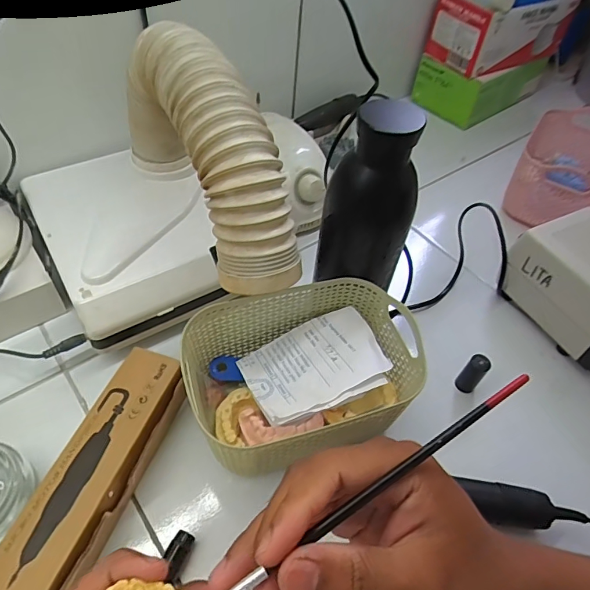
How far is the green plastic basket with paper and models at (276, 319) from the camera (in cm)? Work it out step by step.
Endpoints: (188, 402), (422, 343)
Physical size ≈ 19.1 cm
Apparent size = √((422 - 188)² + (402 - 343)²) = 241 px
Focal length ≈ 440 px
Depth = focal length × physical size / apparent size = 440 × 19.1 / 241 = 34.9 cm
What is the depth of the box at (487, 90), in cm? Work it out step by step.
Endpoints: (412, 87), (535, 90)
Physical size ≈ 20.7 cm
Apparent size = √((535 - 412)² + (90 - 87)²) = 123 px
Depth = focal length × physical size / apparent size = 440 × 20.7 / 123 = 74.0 cm
